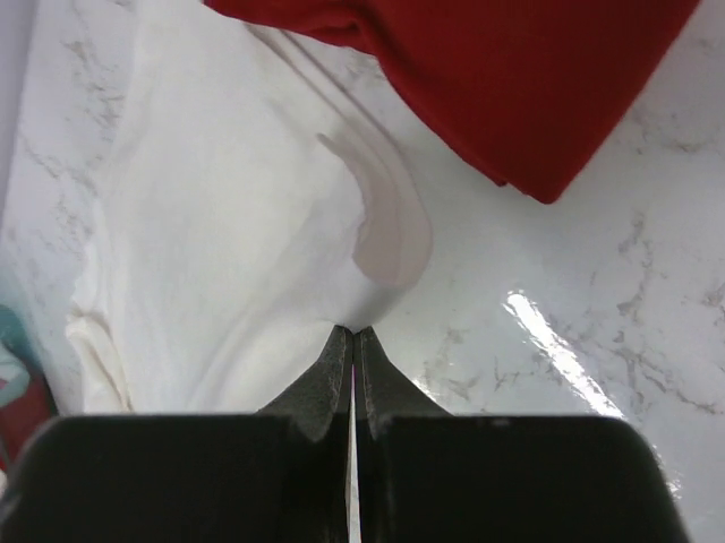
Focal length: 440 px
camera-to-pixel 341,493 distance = 0.06 meters
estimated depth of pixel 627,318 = 0.17 meters
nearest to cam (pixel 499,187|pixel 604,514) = pixel 604,514
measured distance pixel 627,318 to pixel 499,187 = 0.07 meters
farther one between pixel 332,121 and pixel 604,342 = pixel 332,121
